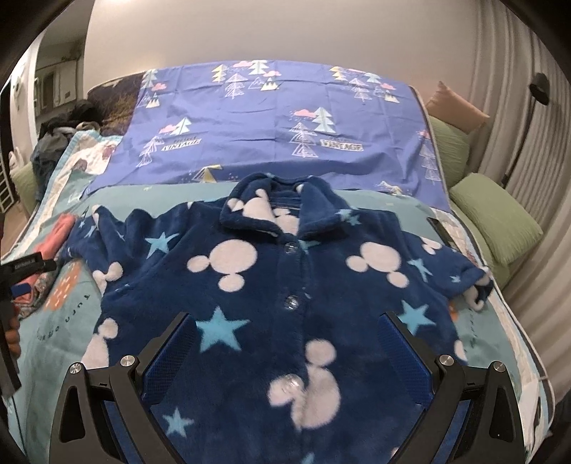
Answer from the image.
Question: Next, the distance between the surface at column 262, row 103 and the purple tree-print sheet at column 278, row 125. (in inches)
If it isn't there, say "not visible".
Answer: Close to 7.0 inches.

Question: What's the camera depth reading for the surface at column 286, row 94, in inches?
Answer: About 31.0 inches from the camera.

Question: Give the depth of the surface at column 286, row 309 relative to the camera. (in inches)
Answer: It's about 8.4 inches away.

